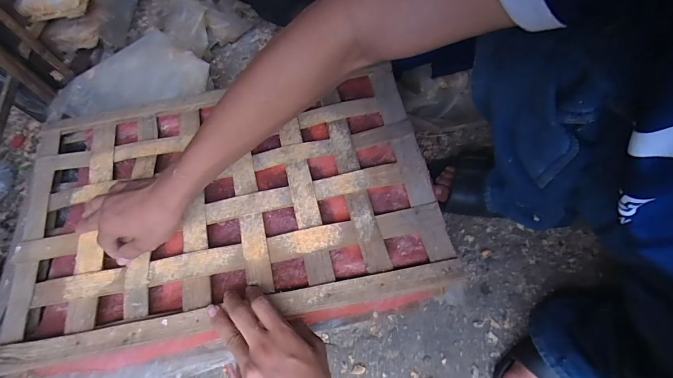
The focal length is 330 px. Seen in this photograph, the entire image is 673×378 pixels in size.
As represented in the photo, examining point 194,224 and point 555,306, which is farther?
point 555,306

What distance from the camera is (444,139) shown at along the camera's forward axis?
0.66 metres

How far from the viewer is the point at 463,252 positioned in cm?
57.6

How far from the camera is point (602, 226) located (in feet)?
1.32

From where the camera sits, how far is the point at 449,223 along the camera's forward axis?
604 millimetres

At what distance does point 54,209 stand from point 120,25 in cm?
50.8

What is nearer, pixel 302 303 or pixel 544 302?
pixel 302 303

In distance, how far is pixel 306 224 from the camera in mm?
420

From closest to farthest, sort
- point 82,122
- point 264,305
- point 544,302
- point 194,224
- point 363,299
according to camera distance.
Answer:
point 264,305, point 363,299, point 194,224, point 82,122, point 544,302

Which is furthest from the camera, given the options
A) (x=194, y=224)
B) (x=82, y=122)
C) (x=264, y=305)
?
(x=82, y=122)

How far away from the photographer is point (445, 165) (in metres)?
0.63

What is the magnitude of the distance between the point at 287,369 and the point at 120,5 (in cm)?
84.6

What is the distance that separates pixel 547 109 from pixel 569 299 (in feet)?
1.41

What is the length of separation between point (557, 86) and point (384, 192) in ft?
0.83

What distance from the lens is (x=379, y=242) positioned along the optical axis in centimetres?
40.6

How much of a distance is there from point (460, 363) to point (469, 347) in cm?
2.8

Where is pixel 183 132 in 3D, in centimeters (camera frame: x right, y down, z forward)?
(-22.8, -8.5, 47.9)

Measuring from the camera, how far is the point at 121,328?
1.207 ft

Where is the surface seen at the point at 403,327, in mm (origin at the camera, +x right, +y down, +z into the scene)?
(105, 221, 539)

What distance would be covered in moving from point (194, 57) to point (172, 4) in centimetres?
18.5

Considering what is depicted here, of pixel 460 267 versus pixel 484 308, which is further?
pixel 484 308

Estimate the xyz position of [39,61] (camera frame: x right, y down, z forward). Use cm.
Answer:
(-59.7, -25.7, 62.6)

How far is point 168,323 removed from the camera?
368 millimetres
